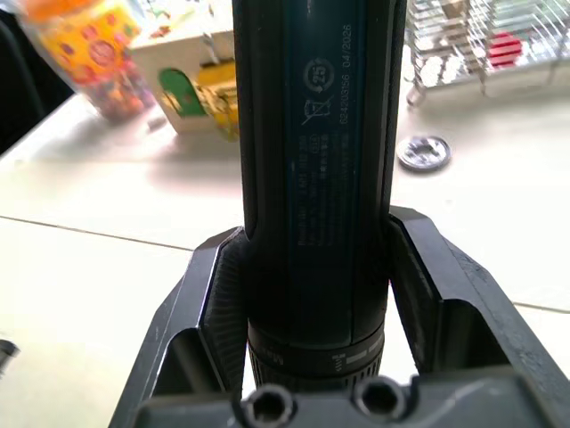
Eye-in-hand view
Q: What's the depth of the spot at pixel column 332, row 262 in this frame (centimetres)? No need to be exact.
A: 8 cm
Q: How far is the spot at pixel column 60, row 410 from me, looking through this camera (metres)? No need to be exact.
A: 0.22 m
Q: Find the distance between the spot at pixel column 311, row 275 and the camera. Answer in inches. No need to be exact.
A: 3 in
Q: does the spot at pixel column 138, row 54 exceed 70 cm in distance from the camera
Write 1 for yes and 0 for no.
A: 0
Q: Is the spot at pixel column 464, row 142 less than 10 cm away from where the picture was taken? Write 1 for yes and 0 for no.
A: 0
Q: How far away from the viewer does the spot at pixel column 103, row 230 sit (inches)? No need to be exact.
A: 14 in
